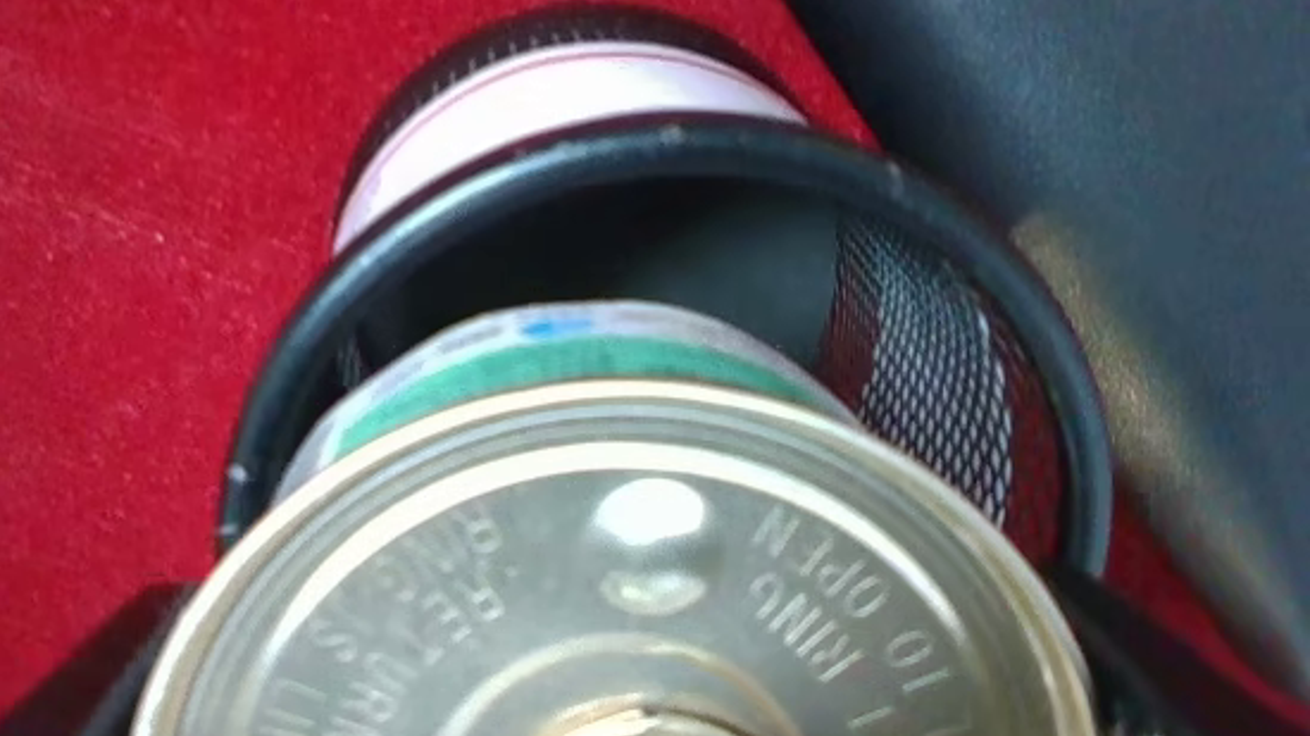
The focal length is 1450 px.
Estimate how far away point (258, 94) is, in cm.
22.6
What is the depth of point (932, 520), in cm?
9.6
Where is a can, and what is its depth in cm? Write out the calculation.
Position in the image: (591, 630)
Edge pixels: (175, 628), (1065, 628)
Apparent size = 1065 − 175 = 890 px
Real size ≈ 5.9 cm
Depth = focal length × real size ÷ apparent size = 1450 × 5.9 ÷ 890 = 9.6 cm
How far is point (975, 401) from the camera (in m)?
0.169
